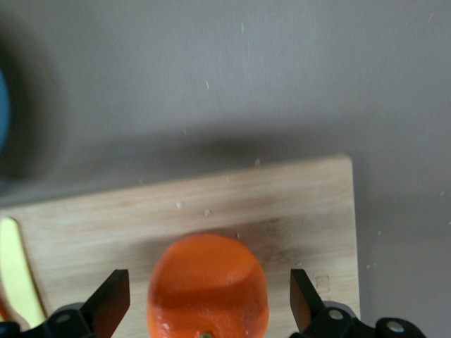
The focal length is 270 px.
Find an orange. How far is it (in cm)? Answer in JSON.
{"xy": [207, 289], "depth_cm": 14.0}
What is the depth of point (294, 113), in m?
0.180
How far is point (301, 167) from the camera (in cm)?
17.6
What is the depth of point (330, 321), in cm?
10.0
